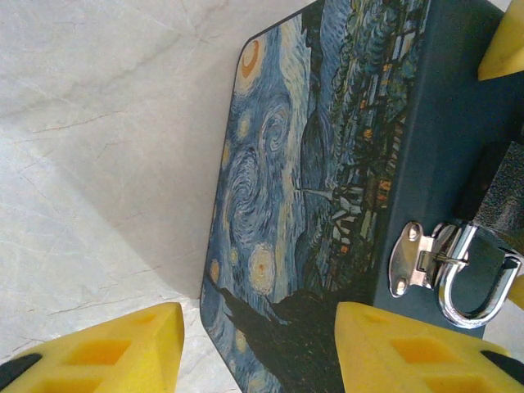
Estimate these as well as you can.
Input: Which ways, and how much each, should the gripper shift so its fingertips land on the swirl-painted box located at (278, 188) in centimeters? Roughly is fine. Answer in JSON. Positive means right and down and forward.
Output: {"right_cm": 1, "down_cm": -2, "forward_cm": 6}
